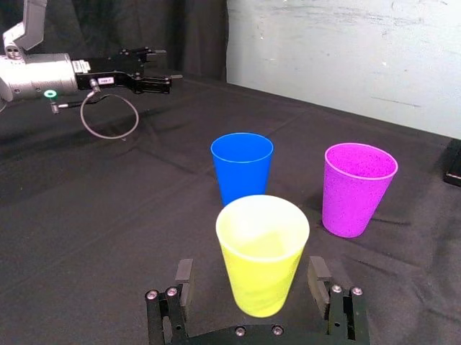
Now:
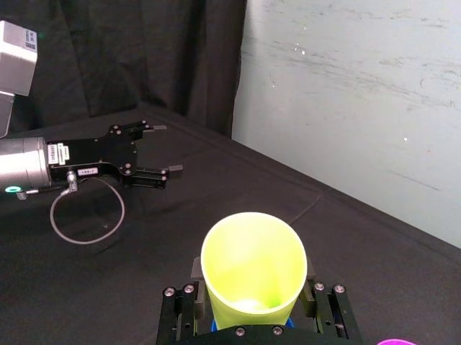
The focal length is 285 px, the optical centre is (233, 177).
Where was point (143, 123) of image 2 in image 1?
[146, 48]
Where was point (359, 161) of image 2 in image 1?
[345, 94]
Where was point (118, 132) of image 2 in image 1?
[126, 53]
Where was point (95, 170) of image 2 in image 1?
[111, 80]
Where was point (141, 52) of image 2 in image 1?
[136, 15]
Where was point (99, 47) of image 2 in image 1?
[98, 11]
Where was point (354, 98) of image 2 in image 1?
[334, 34]
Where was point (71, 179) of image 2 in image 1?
[94, 84]
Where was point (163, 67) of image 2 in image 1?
[158, 28]
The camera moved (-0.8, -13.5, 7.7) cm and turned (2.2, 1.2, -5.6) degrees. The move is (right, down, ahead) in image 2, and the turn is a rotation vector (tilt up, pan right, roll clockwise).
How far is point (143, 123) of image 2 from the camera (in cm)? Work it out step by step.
In image 1: (146, 48)
Lens distortion: small
Without the rotation = (146, 48) rotated by (-2.2, -1.2, 5.6) degrees = (153, 52)
Shift in y = 52 - 123 = -71 px
Pixels from centre = 52 - 177 = -125 px
Depth = (focal length * move down - pixels from centre * move ahead) / shift = (285 * (-13.5) - (-125) * 7.7) / (-71) = (-3847.5 - (-962.5)) / (-71) = -2885 / (-71) = 40.6 cm
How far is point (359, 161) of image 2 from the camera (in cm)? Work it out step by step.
In image 1: (345, 94)
Lens distortion: small
Without the rotation = (345, 94) rotated by (-2.2, -1.2, 5.6) degrees = (344, 117)
Shift in y = 117 - 161 = -44 px
Pixels from centre = 117 - 177 = -60 px
Depth = (focal length * move down - pixels from centre * move ahead) / shift = (285 * (-13.5) - (-60) * 7.7) / (-44) = (-3847.5 - (-462)) / (-44) = -3385.5 / (-44) = 76.9 cm
